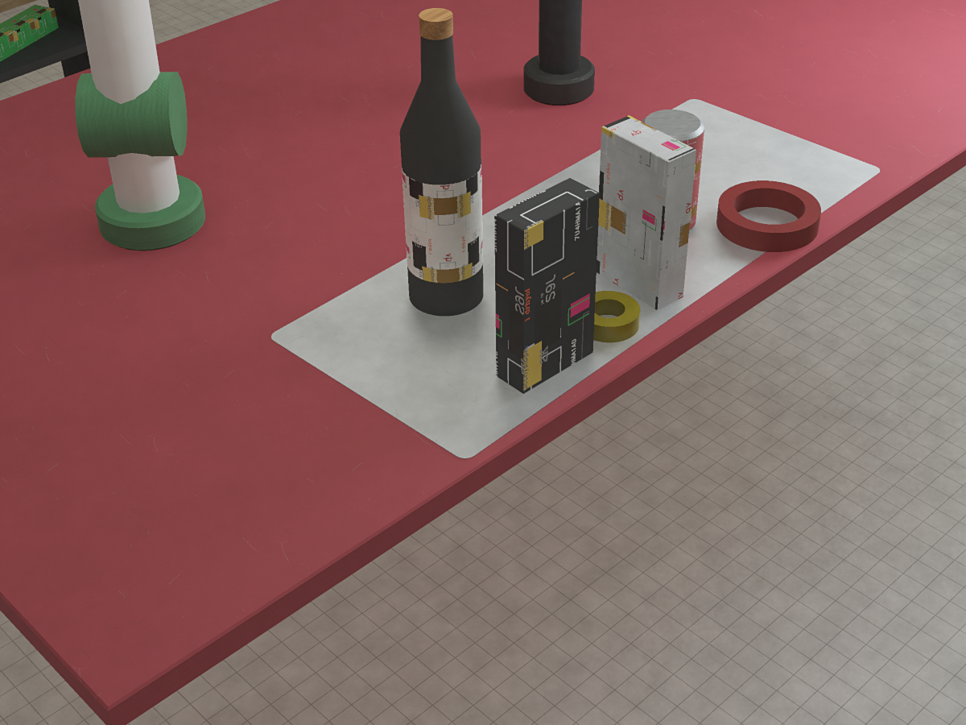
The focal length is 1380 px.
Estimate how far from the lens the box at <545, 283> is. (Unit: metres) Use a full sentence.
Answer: From where the picture was taken, the box at <545, 283> is about 1.2 meters away.
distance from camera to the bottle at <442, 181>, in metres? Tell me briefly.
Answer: The camera depth at the bottle at <442, 181> is 1.3 meters.
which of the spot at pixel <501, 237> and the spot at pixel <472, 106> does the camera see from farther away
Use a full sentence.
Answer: Comparing the spot at pixel <472, 106> and the spot at pixel <501, 237>, the more distant object is the spot at pixel <472, 106>.
